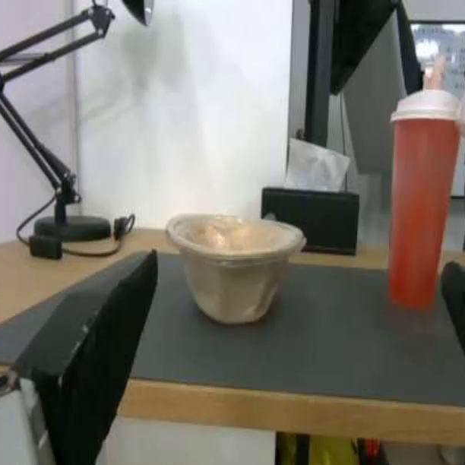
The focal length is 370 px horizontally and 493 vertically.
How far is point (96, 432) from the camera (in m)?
0.09
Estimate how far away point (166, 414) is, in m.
0.29
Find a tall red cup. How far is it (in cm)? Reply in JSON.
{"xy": [422, 205], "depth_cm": 42.9}
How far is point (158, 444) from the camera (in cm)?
103.1
